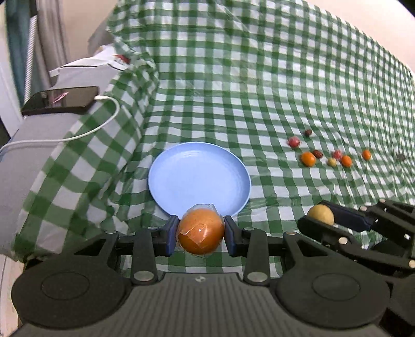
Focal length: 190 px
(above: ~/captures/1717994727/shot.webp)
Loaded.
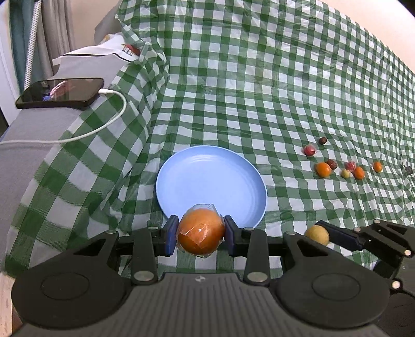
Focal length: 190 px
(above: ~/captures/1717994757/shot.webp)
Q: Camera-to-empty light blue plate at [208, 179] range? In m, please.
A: 0.367
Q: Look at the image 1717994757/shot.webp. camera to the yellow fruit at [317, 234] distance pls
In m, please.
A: 0.149
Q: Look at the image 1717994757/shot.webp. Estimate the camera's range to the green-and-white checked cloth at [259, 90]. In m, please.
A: 0.571
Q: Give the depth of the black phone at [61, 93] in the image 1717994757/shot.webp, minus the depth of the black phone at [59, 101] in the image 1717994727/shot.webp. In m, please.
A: -0.037
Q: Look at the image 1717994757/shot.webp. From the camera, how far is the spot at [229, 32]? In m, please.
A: 0.488
